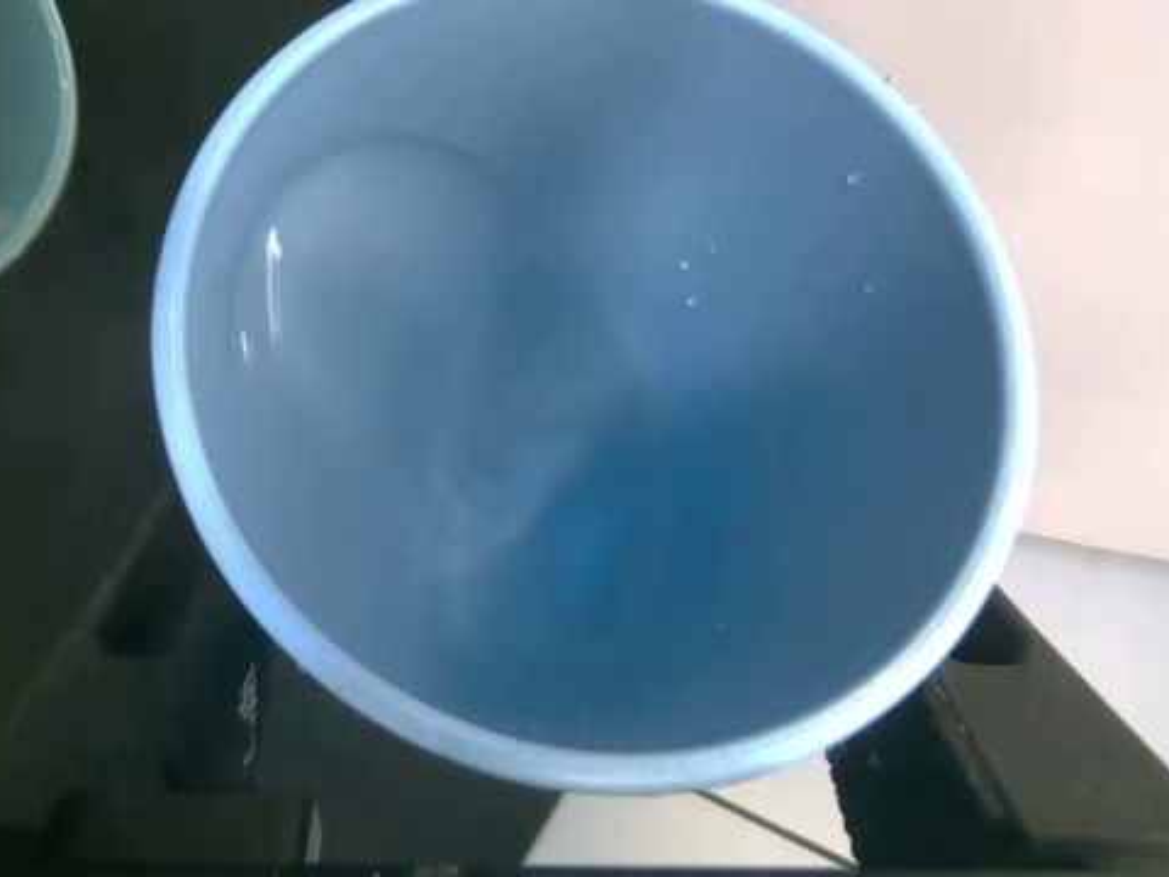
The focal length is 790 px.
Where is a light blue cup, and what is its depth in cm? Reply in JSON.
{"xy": [600, 388], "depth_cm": 13.1}
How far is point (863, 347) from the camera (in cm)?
9.7
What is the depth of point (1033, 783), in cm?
6.6
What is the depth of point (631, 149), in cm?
10.6
